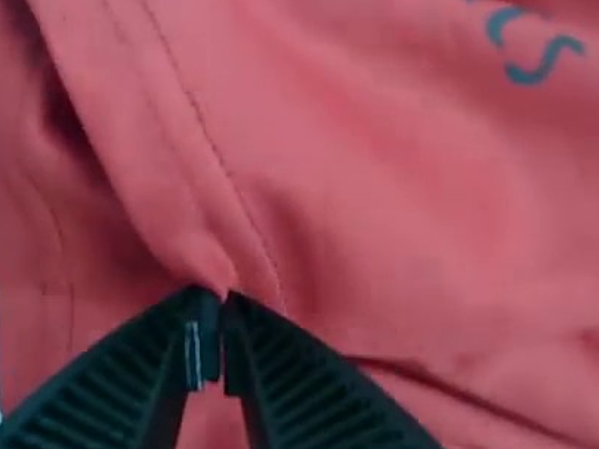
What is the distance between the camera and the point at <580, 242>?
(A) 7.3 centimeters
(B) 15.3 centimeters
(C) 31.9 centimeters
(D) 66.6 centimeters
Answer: (B) 15.3 centimeters
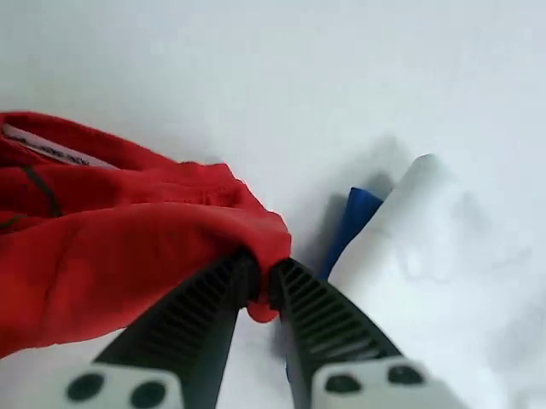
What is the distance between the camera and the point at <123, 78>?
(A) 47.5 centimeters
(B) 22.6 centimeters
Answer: (B) 22.6 centimeters
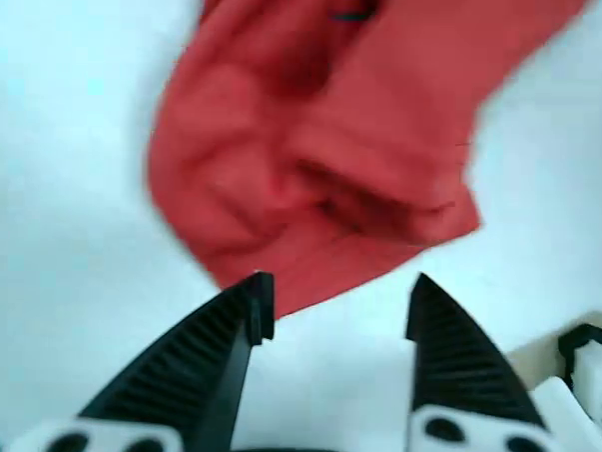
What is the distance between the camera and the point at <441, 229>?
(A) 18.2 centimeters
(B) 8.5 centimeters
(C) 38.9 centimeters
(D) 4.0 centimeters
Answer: (A) 18.2 centimeters
